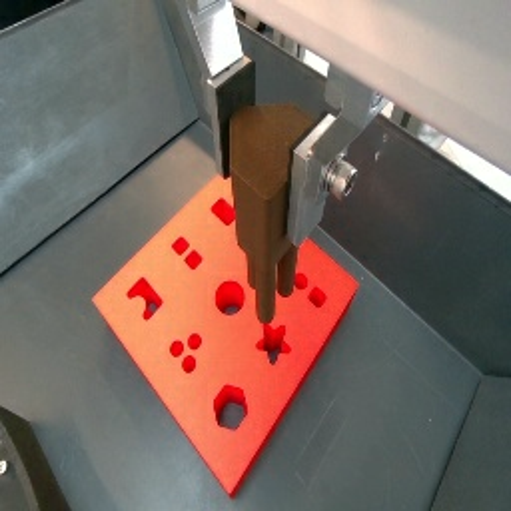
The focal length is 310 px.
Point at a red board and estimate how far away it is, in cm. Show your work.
Location: (190, 300)
Endpoints: (140, 252), (297, 391)
Span in pixels = √((297 − 140)² + (391 − 252)²) = 210 px
Physical span ≈ 22.9 cm
Depth = focal length × physical span / span in pixels = 310 × 22.9 / 210 = 33.8 cm
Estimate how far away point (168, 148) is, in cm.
55.4
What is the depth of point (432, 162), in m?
0.31
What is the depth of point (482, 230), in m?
0.31
